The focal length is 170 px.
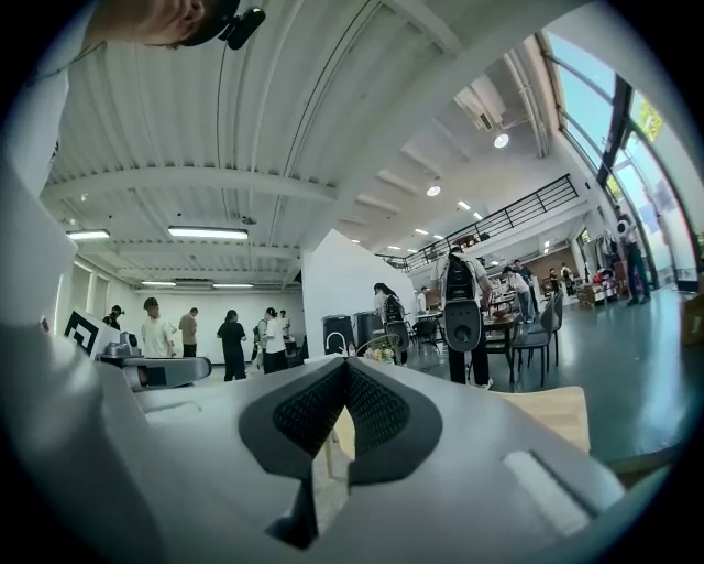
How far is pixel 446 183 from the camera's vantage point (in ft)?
18.171

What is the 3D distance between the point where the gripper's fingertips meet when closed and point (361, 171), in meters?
1.816

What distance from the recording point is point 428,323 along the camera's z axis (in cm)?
306.6

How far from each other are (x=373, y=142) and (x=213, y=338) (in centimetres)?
599.2

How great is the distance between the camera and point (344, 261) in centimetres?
422.7

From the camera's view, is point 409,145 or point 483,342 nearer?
point 483,342

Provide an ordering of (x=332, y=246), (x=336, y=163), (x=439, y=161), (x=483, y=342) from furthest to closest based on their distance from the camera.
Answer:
1. (x=439, y=161)
2. (x=332, y=246)
3. (x=336, y=163)
4. (x=483, y=342)

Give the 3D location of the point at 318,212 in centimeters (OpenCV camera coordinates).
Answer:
(-47.1, -97.5, 235.5)

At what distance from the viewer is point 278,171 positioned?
1570 mm

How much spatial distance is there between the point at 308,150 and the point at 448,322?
211.3 cm

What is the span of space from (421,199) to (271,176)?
6.916 m

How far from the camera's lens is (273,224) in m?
2.511

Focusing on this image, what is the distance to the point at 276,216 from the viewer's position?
91.94 inches

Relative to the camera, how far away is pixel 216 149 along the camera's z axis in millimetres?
1084

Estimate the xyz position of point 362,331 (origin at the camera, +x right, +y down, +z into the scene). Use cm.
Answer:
(26.8, 116.4, 351.3)

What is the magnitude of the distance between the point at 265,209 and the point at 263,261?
206.3 centimetres

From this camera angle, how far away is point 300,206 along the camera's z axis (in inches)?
87.82

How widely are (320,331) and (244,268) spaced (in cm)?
292.0

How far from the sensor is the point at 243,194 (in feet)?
5.775

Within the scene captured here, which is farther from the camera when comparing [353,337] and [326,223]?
[353,337]

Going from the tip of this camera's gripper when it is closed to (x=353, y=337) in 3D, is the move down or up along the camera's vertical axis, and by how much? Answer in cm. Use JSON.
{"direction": "down", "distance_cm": 118.0}

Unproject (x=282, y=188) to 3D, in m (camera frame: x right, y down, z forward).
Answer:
(-0.752, -0.981, 1.638)

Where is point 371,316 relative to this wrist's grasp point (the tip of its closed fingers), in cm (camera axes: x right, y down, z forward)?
(46.6, 79.8, 343.5)

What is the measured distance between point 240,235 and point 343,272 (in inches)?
97.57

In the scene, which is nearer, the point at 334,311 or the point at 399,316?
the point at 399,316

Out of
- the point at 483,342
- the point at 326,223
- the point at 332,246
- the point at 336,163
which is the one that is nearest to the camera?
the point at 483,342

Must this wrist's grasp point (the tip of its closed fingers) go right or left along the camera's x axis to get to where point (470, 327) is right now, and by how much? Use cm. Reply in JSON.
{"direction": "right", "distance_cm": 105.1}
